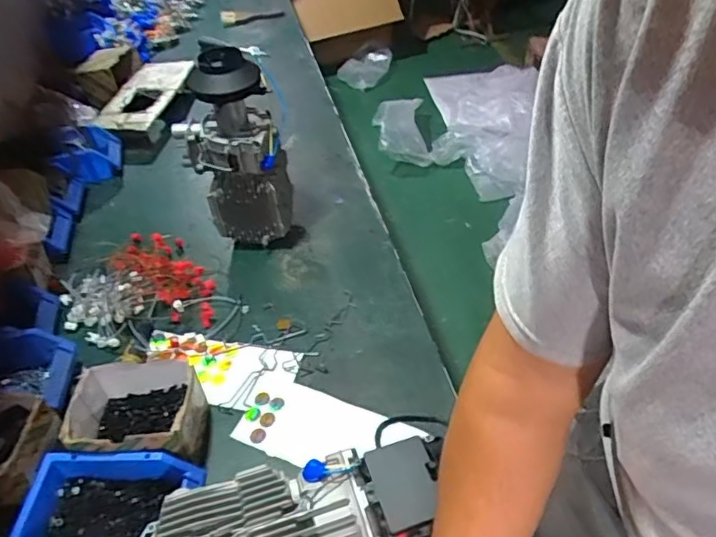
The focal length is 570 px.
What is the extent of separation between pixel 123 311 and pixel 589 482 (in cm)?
71.2

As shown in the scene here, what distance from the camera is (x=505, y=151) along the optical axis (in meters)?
2.185

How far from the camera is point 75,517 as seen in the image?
0.670m

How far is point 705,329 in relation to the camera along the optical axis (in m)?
0.214

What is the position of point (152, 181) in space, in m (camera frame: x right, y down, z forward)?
(-0.459, -0.196, 1.268)

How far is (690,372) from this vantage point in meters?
0.227

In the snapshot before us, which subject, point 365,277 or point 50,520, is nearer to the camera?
point 50,520

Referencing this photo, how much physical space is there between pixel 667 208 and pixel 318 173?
1.026m

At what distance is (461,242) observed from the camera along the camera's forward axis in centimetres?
203.1

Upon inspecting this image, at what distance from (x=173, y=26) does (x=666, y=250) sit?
6.720ft

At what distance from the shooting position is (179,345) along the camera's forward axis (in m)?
0.872

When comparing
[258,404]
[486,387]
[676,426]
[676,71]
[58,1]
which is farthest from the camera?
[58,1]

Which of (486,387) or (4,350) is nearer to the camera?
(486,387)

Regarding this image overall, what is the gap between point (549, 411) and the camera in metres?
0.384

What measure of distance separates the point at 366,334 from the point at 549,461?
49.2 cm

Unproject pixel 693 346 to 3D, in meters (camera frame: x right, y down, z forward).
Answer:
(0.130, 0.030, 0.220)

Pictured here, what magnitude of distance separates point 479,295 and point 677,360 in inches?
63.64

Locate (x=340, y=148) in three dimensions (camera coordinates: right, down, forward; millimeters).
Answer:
(-38, -265, 1246)

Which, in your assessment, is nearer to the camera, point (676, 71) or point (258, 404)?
point (676, 71)

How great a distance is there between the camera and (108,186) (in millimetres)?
1238

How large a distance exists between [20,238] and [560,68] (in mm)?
868

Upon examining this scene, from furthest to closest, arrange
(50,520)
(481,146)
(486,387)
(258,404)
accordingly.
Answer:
(481,146) → (258,404) → (50,520) → (486,387)

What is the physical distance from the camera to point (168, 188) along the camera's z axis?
1249mm
